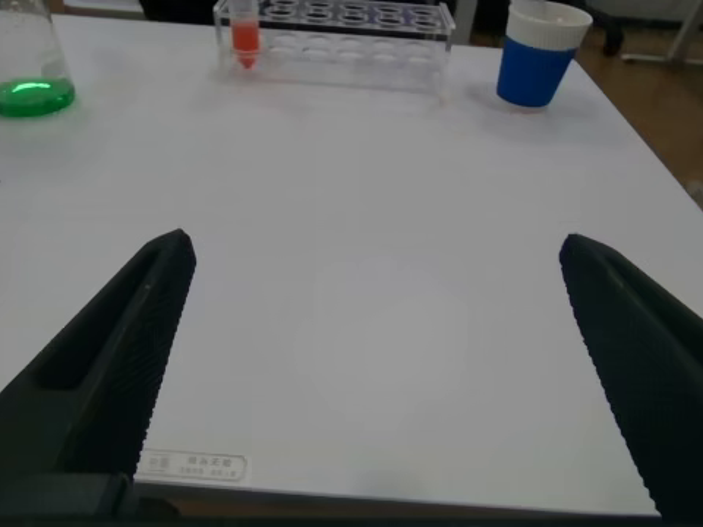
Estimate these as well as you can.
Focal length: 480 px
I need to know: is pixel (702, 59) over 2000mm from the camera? Yes.
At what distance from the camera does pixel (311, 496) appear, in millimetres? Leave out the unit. 209
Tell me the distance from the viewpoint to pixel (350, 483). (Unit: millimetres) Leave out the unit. 214
